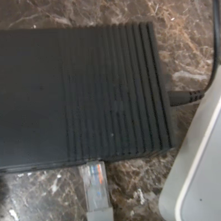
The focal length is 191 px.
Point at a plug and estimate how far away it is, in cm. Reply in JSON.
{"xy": [93, 182], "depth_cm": 9.5}
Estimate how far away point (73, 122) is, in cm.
9.0
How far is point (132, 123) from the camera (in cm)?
9.2
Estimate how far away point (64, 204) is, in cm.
11.0
